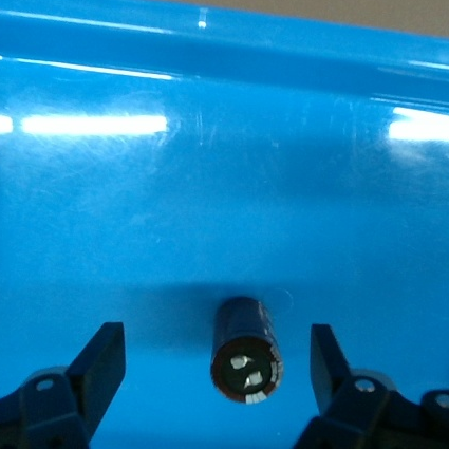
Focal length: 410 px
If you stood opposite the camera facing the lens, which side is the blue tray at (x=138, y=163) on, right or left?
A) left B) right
B)
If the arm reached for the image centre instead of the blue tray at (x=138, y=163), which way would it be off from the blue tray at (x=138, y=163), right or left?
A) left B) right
B)
